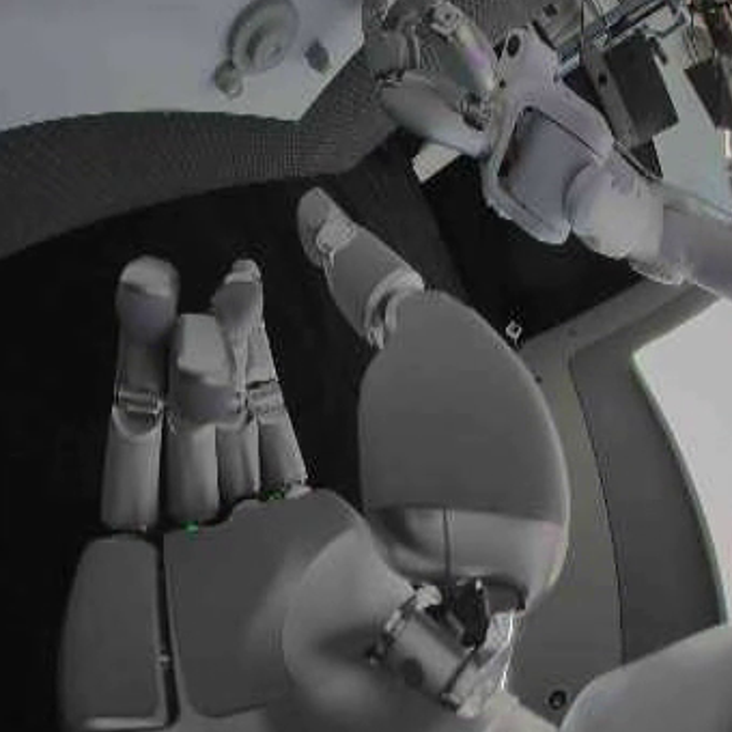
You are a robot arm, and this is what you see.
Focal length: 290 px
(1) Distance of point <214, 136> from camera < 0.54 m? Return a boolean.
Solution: True
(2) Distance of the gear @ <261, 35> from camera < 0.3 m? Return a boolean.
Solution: True
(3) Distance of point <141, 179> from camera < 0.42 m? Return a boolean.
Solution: True
